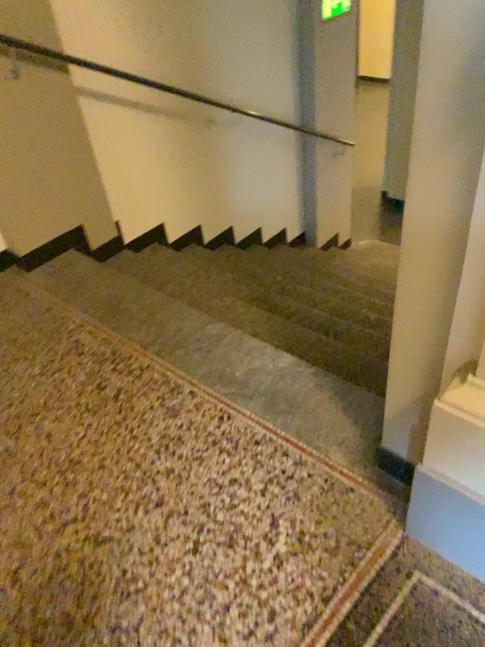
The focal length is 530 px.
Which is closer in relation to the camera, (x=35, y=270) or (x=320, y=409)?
(x=320, y=409)

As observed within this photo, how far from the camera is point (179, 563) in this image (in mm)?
1394

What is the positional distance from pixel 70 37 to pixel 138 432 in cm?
188

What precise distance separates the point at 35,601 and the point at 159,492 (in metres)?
0.41

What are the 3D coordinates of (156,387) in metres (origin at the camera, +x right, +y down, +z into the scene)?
(-0.30, 0.25, 1.91)

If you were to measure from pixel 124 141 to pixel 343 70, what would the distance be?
6.38ft

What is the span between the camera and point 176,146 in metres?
3.25

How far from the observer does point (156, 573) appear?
4.52ft

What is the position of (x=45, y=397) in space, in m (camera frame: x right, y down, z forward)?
(-0.71, 0.29, 1.93)

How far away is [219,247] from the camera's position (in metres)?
3.78

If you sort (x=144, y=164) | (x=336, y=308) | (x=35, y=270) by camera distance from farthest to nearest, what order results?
(x=144, y=164) → (x=336, y=308) → (x=35, y=270)

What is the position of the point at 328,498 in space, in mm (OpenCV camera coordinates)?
(242, 505, 1486)

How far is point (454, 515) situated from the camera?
1188 mm

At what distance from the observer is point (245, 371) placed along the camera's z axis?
191cm

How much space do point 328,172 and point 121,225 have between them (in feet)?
6.58

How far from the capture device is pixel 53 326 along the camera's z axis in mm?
2250

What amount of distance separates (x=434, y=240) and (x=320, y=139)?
3.40m

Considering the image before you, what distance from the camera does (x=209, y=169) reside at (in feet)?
11.6

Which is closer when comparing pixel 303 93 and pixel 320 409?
pixel 320 409

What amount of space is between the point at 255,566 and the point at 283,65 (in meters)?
3.41

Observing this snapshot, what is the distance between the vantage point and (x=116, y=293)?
239 centimetres

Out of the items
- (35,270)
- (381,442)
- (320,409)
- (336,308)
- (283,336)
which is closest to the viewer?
(381,442)

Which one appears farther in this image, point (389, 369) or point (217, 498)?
point (217, 498)
